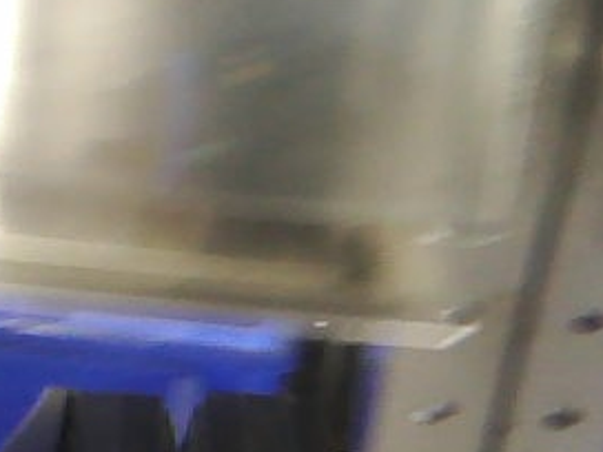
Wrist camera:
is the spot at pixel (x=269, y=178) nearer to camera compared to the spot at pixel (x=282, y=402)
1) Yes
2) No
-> 2
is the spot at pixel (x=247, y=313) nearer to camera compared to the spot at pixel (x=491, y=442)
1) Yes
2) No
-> 1
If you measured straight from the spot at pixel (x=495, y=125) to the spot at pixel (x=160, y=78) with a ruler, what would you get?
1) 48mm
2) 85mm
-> 2
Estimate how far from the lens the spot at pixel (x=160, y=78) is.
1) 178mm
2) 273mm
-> 2
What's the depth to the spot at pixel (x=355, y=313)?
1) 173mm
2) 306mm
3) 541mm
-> 2
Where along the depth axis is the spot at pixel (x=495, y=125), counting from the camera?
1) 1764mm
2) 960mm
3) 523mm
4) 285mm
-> 4
